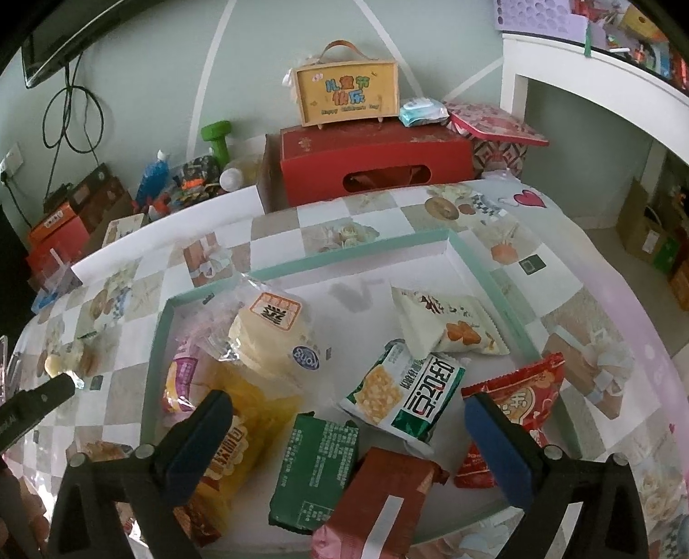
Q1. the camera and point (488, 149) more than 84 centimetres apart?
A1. no

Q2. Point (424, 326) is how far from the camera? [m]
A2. Point (424, 326) has a depth from the camera of 0.176 metres.

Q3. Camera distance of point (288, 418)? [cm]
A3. Point (288, 418) sits 16.4 centimetres from the camera.

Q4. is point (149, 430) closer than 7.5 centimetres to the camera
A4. no

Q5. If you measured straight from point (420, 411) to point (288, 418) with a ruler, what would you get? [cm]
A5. The actual distance between point (420, 411) and point (288, 418) is close to 8.5 centimetres.

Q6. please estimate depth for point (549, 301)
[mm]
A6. Measured from the camera, point (549, 301) is 206 millimetres away.

